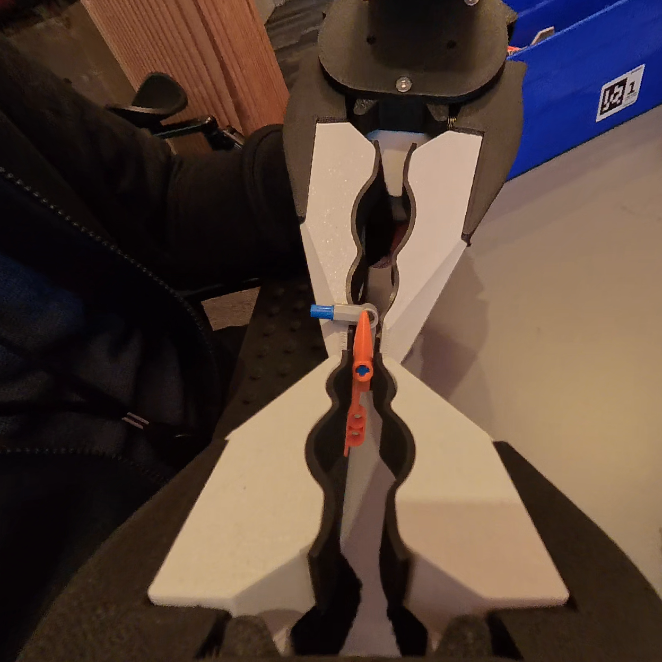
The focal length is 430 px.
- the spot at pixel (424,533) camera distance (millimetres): 67
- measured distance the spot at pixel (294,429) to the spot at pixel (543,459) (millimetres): 191
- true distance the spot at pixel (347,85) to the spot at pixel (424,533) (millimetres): 169
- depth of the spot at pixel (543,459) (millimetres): 226
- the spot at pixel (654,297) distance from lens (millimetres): 275
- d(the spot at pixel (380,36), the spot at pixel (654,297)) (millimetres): 233
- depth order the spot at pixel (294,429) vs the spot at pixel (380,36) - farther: spot at pixel (380,36)
